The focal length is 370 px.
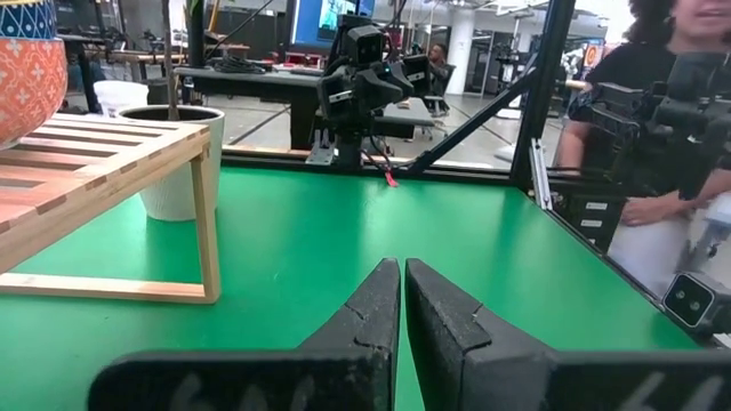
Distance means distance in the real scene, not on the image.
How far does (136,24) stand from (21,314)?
5.240 meters

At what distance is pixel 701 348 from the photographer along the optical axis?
35.0cm

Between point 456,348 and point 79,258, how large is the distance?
477 mm

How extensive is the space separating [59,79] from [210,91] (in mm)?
997

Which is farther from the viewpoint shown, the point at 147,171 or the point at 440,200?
the point at 440,200

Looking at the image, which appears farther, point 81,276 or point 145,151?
point 81,276

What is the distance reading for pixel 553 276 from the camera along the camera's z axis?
44.9 centimetres

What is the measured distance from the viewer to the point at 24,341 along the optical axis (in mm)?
292

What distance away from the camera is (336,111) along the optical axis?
0.552 meters

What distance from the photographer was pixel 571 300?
0.406m

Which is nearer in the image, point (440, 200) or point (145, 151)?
point (145, 151)

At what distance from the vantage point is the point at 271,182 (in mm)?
676

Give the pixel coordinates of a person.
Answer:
(642,71)

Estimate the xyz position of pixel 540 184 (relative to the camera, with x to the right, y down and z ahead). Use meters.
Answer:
(0.326, -0.048, 0.699)

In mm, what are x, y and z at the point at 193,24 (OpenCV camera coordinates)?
(-525, -554, 1099)

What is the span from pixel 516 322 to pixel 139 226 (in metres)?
0.468

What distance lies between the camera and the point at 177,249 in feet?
1.434

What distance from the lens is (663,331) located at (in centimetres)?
36.8
